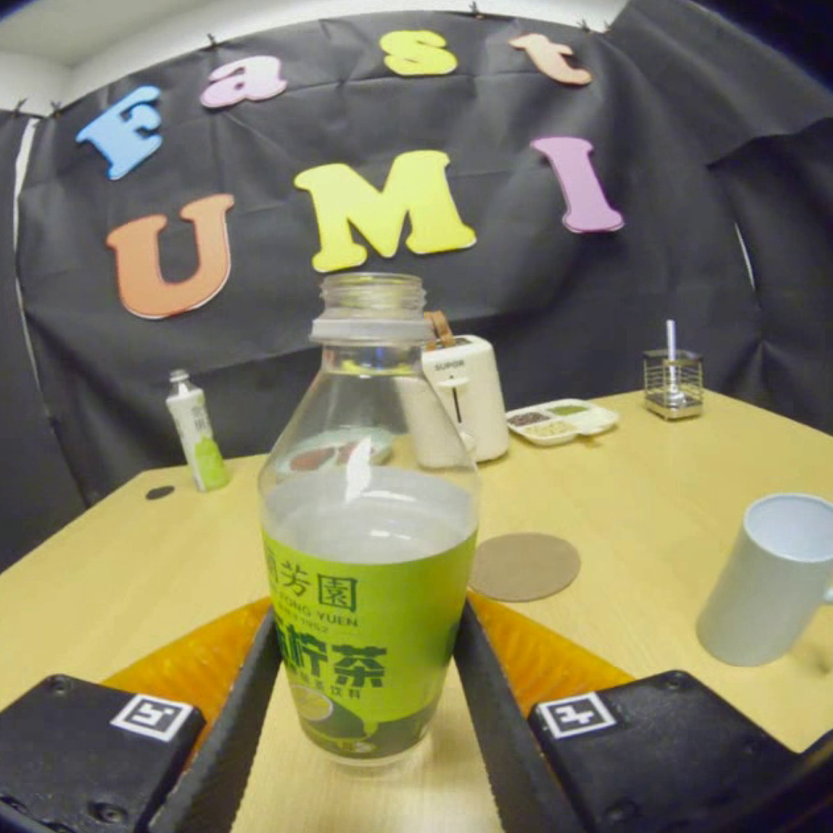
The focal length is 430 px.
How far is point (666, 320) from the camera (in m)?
0.752
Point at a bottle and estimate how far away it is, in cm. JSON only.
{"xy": [368, 474], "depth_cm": 9.7}
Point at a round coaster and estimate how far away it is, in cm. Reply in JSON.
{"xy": [527, 564], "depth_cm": 30.7}
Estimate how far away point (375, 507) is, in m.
0.095
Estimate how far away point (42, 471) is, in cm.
70.7
